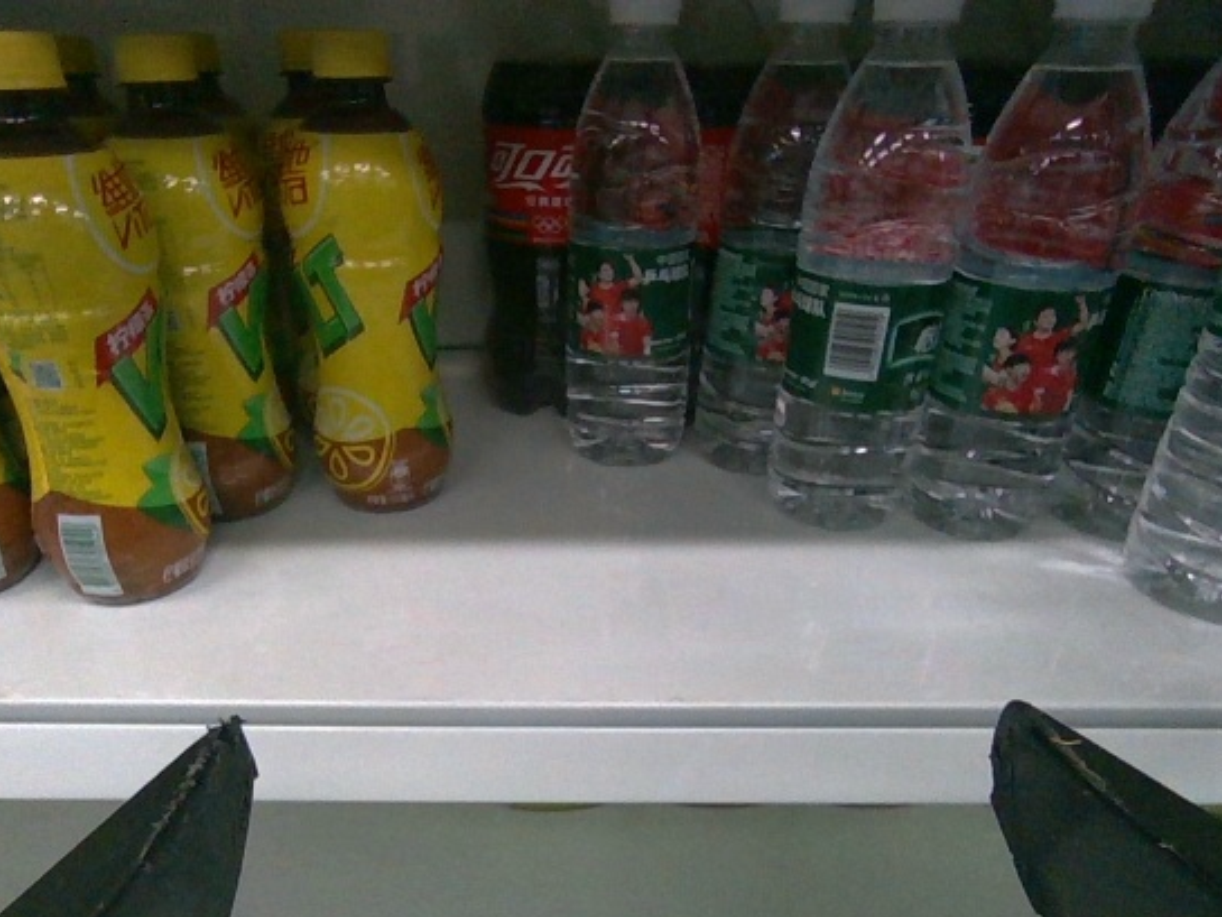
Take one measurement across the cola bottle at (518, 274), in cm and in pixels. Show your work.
Actual span ≈ 19.0 cm
Endpoints: (504, 407), (543, 53)
Span in the image = √((543 − 504)² + (407 − 53)²) = 356 px
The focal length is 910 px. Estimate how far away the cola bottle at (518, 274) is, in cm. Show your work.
Distance from the camera = focal length × actual span ÷ span in the image = 910 × 19.0 ÷ 356 = 48.6 cm
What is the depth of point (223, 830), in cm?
9.1
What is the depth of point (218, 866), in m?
0.09
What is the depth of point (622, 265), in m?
0.43
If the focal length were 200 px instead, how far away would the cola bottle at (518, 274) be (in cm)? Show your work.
Distance from the camera = focal length × actual span ÷ span in the image = 200 × 19.0 ÷ 356 = 10.7 cm
